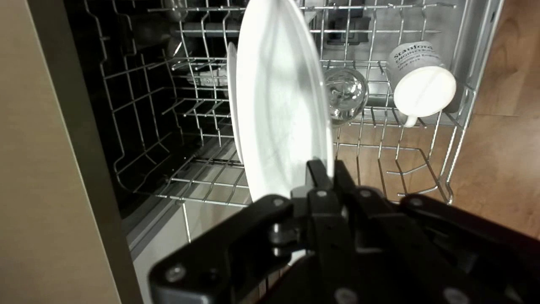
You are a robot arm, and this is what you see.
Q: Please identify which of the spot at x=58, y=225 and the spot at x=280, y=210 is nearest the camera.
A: The spot at x=280, y=210 is in front.
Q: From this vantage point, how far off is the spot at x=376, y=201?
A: 124 millimeters.
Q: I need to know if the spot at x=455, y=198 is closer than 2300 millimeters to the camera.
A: Yes
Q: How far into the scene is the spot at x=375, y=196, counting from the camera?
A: Somewhere near 128 millimeters.
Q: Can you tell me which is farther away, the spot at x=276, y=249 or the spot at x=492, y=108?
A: Farther: the spot at x=492, y=108
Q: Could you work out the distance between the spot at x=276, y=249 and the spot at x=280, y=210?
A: 18 millimeters or so.
